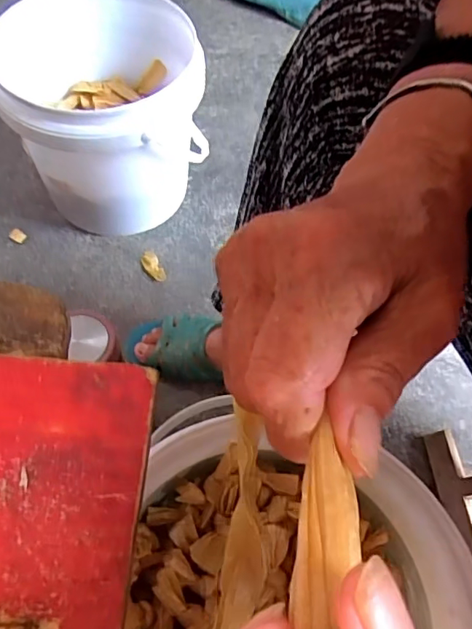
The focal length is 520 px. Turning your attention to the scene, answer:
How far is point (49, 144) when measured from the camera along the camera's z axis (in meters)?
0.58

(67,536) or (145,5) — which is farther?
(145,5)

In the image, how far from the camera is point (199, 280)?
721 millimetres

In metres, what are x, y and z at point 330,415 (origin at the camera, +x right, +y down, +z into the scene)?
(0.025, 0.027, 0.138)

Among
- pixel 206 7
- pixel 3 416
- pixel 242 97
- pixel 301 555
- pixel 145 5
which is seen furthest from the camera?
pixel 206 7

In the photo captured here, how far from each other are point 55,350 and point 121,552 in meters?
0.08

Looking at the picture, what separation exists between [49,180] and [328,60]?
18.42 inches

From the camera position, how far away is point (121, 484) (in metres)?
0.16

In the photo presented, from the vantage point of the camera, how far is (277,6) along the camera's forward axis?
3.396 feet

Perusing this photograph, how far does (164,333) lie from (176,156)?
22.2 centimetres

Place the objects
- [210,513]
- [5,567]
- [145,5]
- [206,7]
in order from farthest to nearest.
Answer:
1. [206,7]
2. [145,5]
3. [210,513]
4. [5,567]

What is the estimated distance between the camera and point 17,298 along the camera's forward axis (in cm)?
19.7

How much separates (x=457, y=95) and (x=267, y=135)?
7.74 inches

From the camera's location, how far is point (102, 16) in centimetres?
70.9

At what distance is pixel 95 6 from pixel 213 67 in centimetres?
30.5

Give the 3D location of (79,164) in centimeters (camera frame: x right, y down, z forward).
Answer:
(-18.4, -17.5, 60.6)

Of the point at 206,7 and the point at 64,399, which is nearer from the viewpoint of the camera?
the point at 64,399

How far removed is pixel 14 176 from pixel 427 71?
718mm

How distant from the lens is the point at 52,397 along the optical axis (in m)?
0.17

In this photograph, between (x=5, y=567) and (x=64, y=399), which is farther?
(x=64, y=399)

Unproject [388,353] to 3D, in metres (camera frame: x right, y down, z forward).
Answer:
(0.043, 0.011, 0.147)

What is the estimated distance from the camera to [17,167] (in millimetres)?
799

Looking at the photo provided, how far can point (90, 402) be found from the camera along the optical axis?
17.0 cm
